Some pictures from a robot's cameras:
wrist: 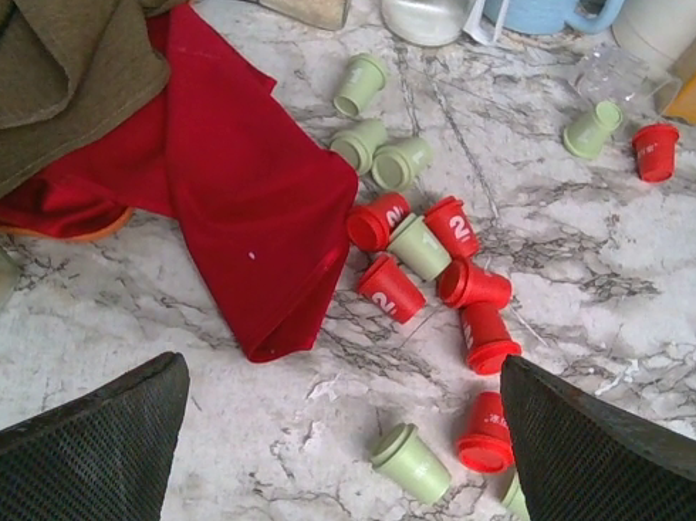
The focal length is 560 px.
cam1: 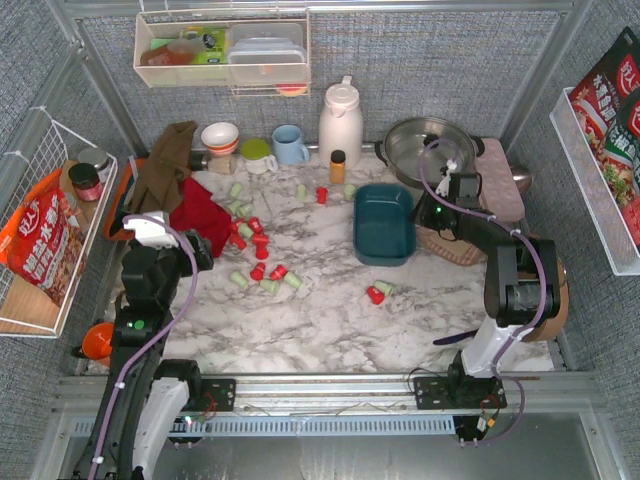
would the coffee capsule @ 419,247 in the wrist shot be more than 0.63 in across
Yes.
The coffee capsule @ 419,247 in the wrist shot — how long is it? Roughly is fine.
About 2 in.
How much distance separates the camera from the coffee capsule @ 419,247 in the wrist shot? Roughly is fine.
About 15 in.
